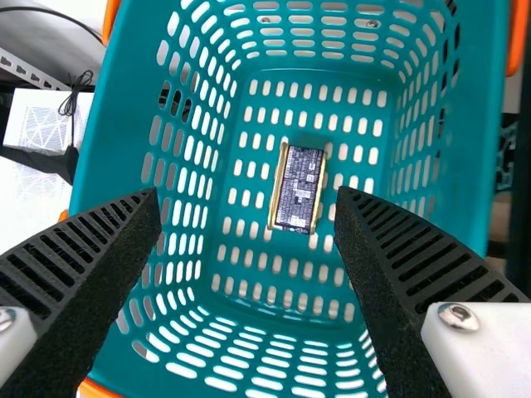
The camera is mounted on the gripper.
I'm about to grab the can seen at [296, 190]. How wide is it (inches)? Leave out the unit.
2.0
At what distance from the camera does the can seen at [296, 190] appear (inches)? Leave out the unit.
13.6
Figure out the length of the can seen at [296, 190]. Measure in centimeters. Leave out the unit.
9.1
